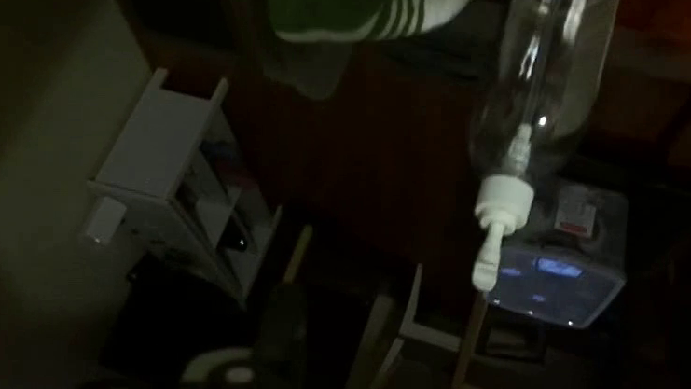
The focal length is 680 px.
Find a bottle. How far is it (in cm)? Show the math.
Location: (527, 124)
Endpoints: (496, 79), (591, 107)
Span in the image = √((591 - 496)² + (107 - 79)²) = 99 px
Real span ≈ 6.1 cm
Distance from the camera = focal length · real span / span in the image = 680 · 6.1 / 99 = 41.9 cm
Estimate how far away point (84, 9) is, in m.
2.319
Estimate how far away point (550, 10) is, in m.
0.422
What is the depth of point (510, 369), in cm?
391.9
